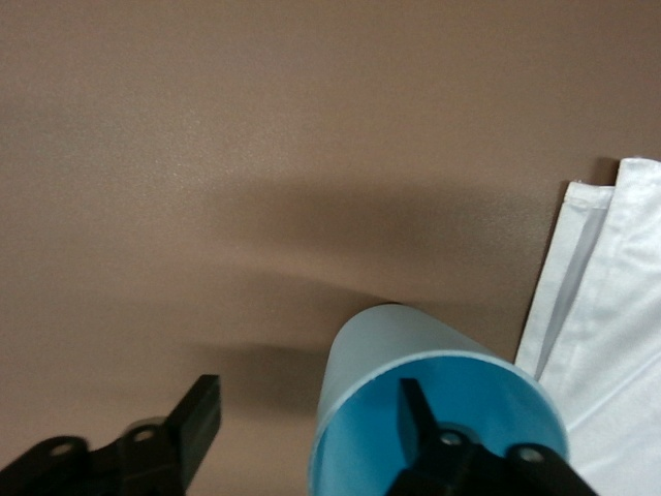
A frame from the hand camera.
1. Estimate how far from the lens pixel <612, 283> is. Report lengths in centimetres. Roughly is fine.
I'd estimate 19 centimeters.
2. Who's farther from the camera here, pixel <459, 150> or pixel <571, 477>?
Pixel <459, 150>, by depth.
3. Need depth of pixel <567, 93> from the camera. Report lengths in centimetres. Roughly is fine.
Depth: 18 centimeters.
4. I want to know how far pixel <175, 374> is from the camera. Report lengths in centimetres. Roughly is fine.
19 centimeters from the camera.
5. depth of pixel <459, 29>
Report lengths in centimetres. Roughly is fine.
Pixel <459, 29> sits about 18 centimeters away.
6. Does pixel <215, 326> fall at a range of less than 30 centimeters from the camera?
yes
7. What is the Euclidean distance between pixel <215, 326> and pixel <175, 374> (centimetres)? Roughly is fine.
It comes to 3 centimeters.
